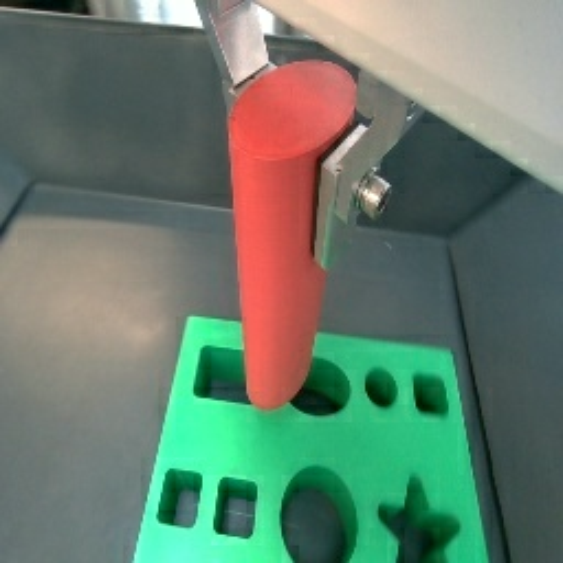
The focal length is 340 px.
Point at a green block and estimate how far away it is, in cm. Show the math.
Position in the image: (390, 449)
Endpoints: (161, 439), (465, 439)
Size in the image = 465 - 161 = 304 px
Physical size: about 22.8 cm
Depth = focal length * physical size / size in the image = 340 * 22.8 / 304 = 25.5 cm
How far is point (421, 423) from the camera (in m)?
0.264
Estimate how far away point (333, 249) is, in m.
0.130
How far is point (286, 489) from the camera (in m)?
0.244
